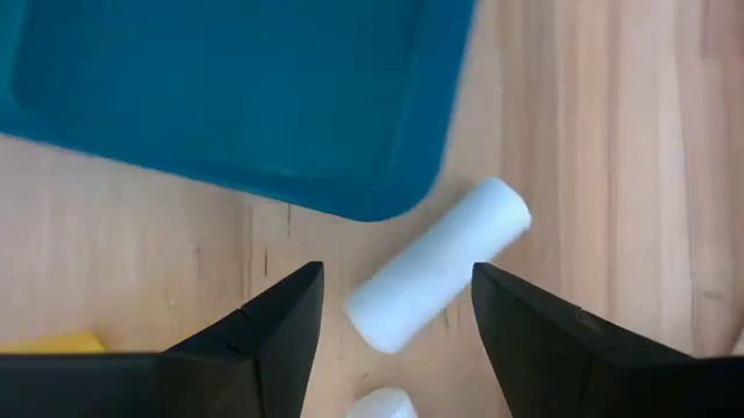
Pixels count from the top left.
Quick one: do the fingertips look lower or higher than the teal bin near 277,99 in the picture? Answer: In the picture, the fingertips appear lower than the teal bin near 277,99.
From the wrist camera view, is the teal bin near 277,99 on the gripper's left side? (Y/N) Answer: Y
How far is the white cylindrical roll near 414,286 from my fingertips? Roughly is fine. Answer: Straight-line range from the fingertips to the white cylindrical roll near 414,286: 3 cm.
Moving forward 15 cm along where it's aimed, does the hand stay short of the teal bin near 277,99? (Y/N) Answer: N
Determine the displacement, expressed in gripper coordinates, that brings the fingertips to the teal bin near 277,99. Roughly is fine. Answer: In gripper coordinates, the offset from the fingertips to the teal bin near 277,99 is 5 cm left, 4 cm up and 7 cm forward.
